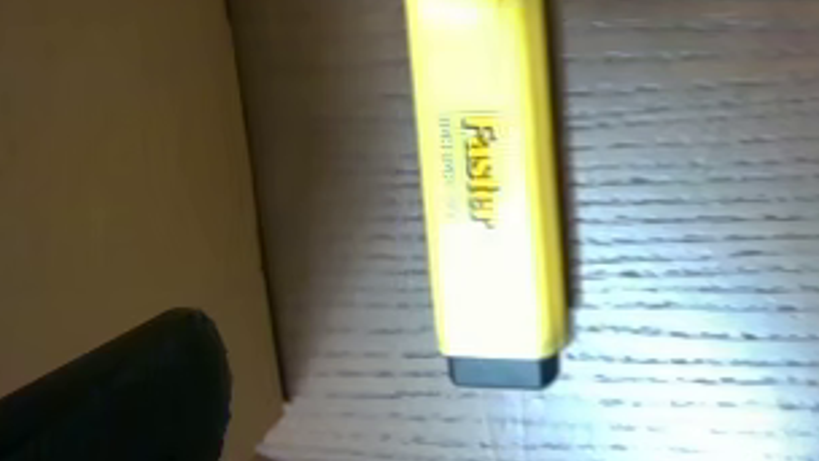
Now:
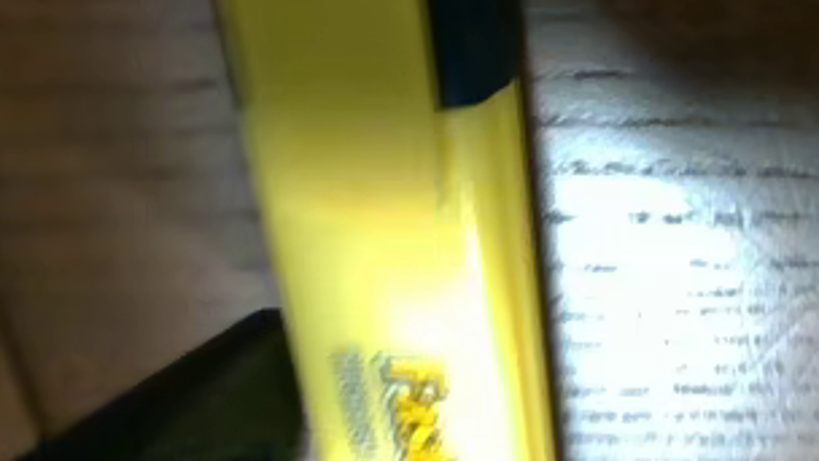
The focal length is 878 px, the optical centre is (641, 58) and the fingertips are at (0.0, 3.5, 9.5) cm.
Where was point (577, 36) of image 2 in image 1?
out of view
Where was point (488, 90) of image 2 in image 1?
out of view
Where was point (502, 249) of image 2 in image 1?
[528, 50]
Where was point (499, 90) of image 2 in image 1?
out of view
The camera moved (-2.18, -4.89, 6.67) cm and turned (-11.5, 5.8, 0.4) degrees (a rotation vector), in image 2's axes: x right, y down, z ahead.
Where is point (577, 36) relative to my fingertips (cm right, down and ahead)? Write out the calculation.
In image 1: out of view, so can't triangulate
Estimated depth ~ 8.3 cm
Right of the camera = (x - centre x) * depth / focal length = (577 - 641) * 8.3 / 878 = -0.6 cm
Down from the camera = (y - centre y) * depth / focal length = (36 - 58) * 8.3 / 878 = -0.2 cm
From the fingertips = (right, down, depth) - fingertips = (-0.6, -0.2, 8.3) - (0.0, 3.5, 9.5) = (-0.6, -3.7, -1.2) cm
Would the fingertips close on that exact spot? no
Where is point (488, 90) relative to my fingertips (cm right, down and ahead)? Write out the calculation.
In image 1: out of view, so can't triangulate
Estimated depth ~ 7.5 cm
Right of the camera = (x - centre x) * depth / focal length = (488 - 641) * 7.5 / 878 = -1.3 cm
Down from the camera = (y - centre y) * depth / focal length = (90 - 58) * 7.5 / 878 = 0.3 cm
From the fingertips = (right, down, depth) - fingertips = (-1.3, 0.3, 7.5) - (0.0, 3.5, 9.5) = (-1.3, -3.2, -2.0) cm
Would the fingertips close on that exact spot? no
